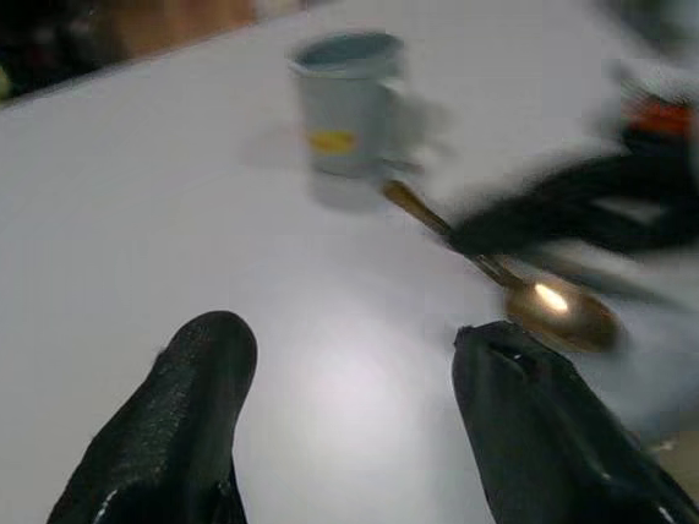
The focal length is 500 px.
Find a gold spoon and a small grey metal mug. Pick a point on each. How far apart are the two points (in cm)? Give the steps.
Gold spoon: at (556, 311), depth ≈ 23.3 cm
Small grey metal mug: at (349, 72), depth ≈ 31.1 cm
Gap in the image plane ≈ 17.1 cm
Depth gap = 31.1 - 23.3 = 7.8 cm
Total distance = √(gap in the image plane² + depth gap²) = √(17.1² + 7.8²) = 18.8 cm
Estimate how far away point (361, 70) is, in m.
0.310
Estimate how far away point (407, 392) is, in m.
0.236
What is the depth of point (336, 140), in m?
0.348
